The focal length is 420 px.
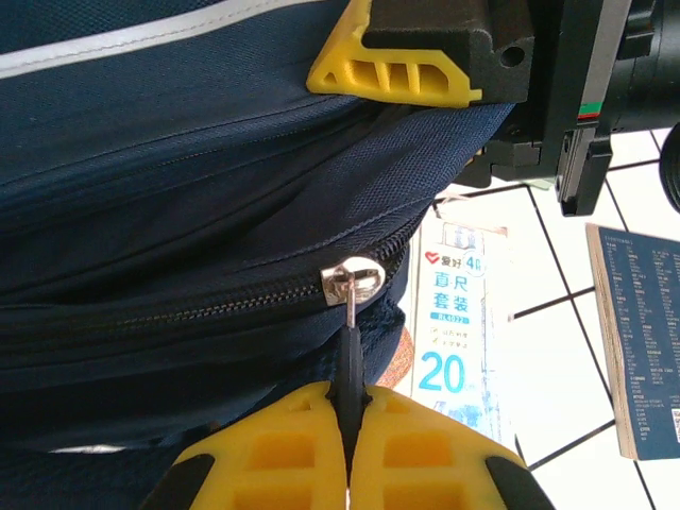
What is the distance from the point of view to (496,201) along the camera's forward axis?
342 millimetres

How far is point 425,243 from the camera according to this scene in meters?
0.30

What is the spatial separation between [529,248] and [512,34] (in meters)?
0.26

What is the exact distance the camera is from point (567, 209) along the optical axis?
15.9cm

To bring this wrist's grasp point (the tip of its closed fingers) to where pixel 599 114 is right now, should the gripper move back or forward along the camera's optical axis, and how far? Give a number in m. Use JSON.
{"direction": "forward", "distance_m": 0.027}

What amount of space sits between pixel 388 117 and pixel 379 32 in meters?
0.03

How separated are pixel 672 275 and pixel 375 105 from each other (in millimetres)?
377

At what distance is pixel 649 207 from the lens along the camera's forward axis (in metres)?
0.41

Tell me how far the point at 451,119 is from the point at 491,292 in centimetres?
21.7

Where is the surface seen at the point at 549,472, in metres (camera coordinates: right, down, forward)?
(0.148, 0.150, 0.291)

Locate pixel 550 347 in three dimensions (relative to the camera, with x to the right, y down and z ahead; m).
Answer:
(0.164, 0.070, 0.321)

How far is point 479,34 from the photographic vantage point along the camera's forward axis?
0.11 m

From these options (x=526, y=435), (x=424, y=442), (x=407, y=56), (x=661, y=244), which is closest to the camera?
(x=424, y=442)

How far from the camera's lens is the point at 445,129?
119mm

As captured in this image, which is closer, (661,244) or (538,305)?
(538,305)

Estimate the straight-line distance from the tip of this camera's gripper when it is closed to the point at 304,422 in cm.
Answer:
2.2

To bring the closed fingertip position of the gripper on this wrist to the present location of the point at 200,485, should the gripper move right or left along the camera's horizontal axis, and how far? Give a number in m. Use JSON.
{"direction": "left", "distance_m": 0.020}

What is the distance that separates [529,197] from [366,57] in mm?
274

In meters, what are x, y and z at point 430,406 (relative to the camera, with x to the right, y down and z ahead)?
(0.060, 0.096, 0.270)

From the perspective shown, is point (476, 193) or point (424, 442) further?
point (476, 193)

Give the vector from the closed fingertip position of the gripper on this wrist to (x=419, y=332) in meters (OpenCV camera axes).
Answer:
(0.053, 0.016, 0.189)

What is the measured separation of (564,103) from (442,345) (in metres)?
0.20

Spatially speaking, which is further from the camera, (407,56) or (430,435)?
(407,56)

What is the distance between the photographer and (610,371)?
13.08 inches

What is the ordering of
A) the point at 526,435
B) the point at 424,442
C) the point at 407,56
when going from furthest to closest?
1. the point at 526,435
2. the point at 407,56
3. the point at 424,442

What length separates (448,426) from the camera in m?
0.07

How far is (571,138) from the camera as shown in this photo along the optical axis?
13.3 cm
